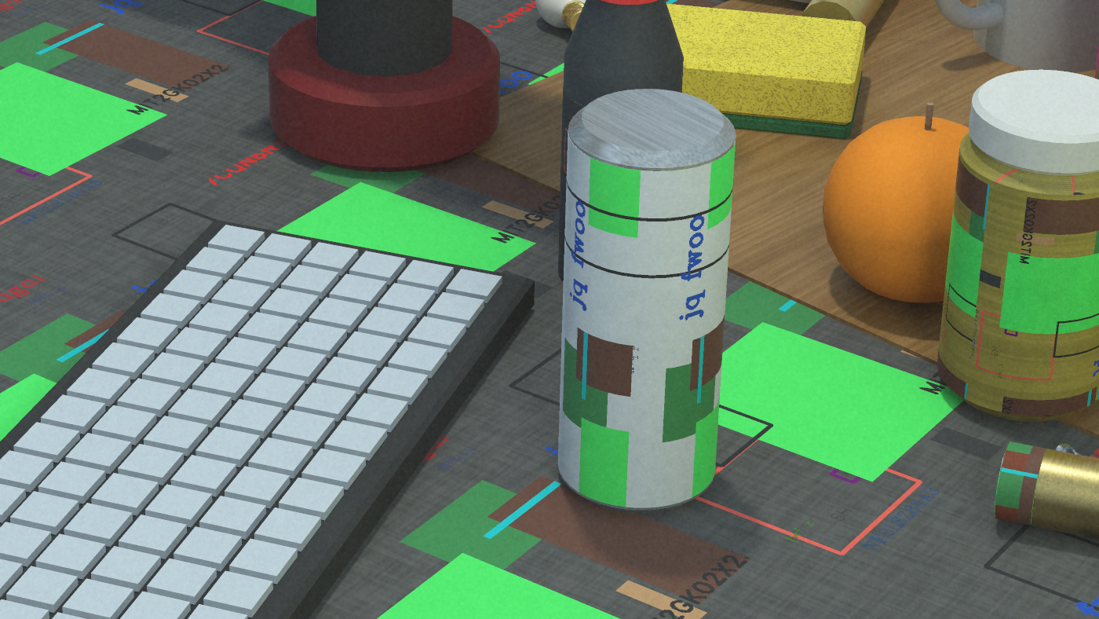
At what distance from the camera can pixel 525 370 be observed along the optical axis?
1038 mm

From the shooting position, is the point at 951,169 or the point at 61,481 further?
the point at 951,169

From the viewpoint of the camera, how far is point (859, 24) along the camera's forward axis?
48.82 inches

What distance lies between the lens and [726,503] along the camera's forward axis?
3.167 ft

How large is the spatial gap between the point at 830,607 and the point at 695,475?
0.229ft

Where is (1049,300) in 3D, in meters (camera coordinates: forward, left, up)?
(0.982, -0.170, 0.003)

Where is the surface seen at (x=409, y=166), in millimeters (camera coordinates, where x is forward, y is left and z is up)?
(1165, 56, 58)

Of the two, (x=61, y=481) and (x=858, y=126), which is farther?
(x=858, y=126)

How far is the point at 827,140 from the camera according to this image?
1204 mm

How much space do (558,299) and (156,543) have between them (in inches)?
9.09

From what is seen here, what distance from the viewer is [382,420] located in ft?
3.195

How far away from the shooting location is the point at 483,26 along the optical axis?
1.301m

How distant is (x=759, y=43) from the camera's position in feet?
4.004

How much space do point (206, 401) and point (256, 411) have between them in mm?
19

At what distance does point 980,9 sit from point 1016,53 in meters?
0.026

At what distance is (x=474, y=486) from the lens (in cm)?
97.1
